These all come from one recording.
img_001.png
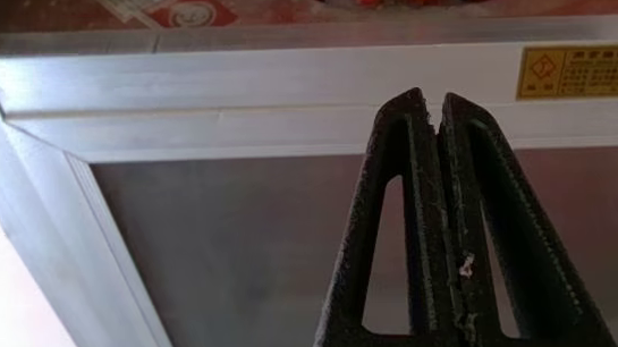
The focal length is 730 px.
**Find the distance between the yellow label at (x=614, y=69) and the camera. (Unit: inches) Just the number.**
13.6

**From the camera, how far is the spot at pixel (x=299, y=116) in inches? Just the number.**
15.0

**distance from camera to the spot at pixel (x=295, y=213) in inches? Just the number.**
17.6

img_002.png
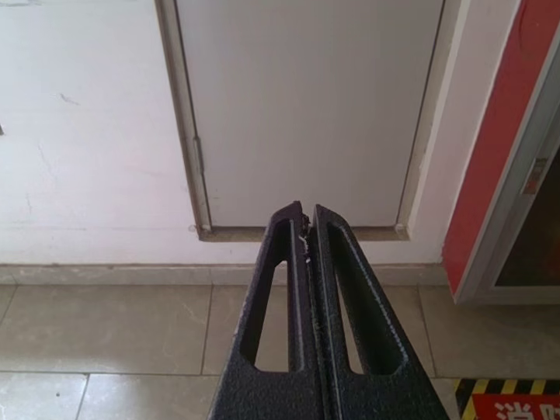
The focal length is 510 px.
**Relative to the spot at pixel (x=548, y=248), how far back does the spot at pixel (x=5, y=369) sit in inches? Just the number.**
6.9

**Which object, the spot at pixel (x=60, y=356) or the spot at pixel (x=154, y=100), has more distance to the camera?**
spot at pixel (x=60, y=356)

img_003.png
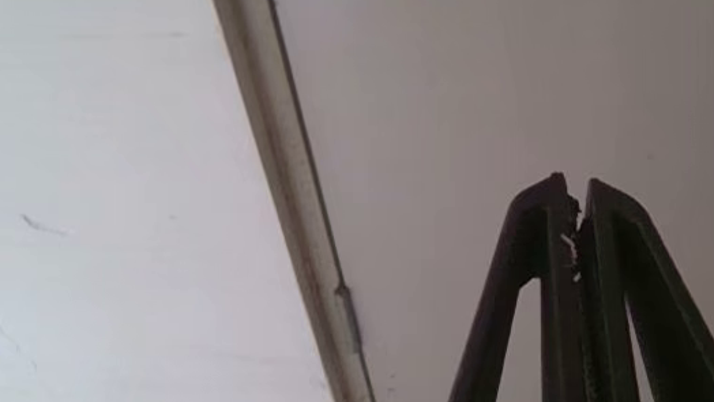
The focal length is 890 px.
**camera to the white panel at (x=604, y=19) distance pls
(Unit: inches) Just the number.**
26.0

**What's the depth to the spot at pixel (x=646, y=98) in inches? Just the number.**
27.7

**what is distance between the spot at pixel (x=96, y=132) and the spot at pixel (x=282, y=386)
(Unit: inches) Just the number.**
14.7

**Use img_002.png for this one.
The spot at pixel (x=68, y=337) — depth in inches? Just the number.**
53.4

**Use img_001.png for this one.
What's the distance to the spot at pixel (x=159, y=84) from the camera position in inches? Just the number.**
14.7

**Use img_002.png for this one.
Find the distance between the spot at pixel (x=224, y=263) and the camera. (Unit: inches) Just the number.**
56.3

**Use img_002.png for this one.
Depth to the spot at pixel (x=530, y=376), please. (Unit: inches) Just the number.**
49.3

